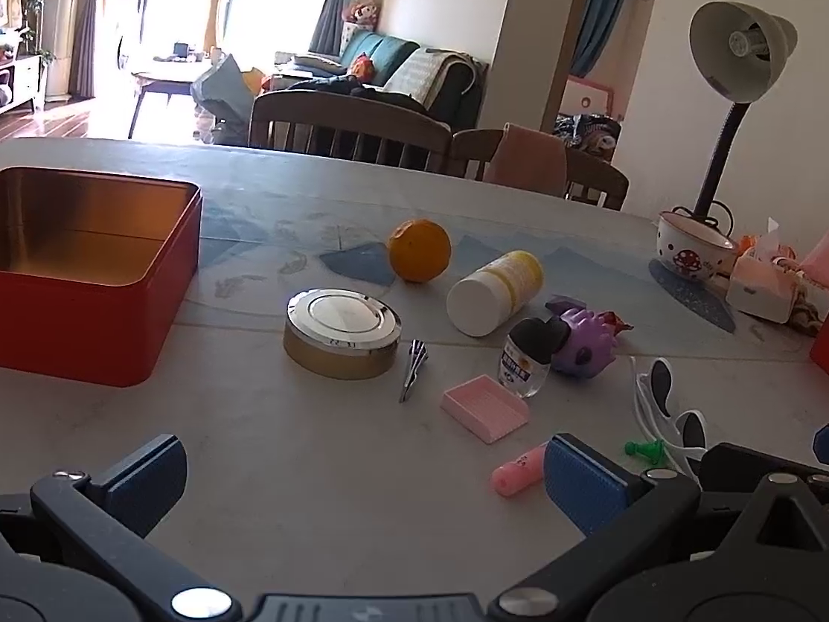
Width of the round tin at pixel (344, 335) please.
7.1 cm
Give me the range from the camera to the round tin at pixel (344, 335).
34.5 cm
